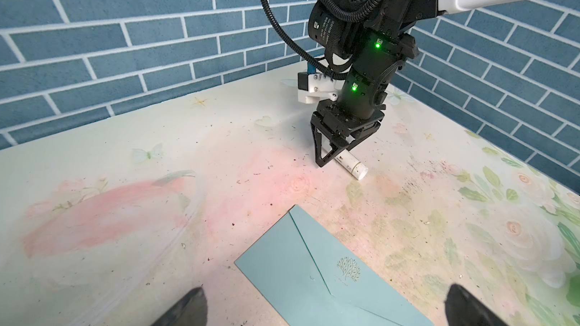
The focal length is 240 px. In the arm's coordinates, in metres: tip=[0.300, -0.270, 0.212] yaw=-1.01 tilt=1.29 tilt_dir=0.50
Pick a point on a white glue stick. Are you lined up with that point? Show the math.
White glue stick: at (354, 167)
Spot straight below the gripper: below the image
Error right in the image ≈ 0.094 m
Error up in the image ≈ 0.259 m
Image right, in the arm's axes = (cos(yaw), sin(yaw)) = (cos(-1.01), sin(-1.01)) = (0.532, -0.847)
Image up, in the arm's axes = (-sin(yaw), cos(yaw)) = (0.847, 0.532)
Move = error right × image right + error up × image up = 0.094 × (0.532, -0.847) + 0.259 × (0.847, 0.532) = (0.269, 0.058) m
Target = tip + move = (0.300, -0.270) + (0.269, 0.058) = (0.569, -0.212) m
Distance to move = √(0.269² + 0.058²) = 0.275 m
Lined up (within 0.02 m)? 0.275 ≥ 0.02, so no
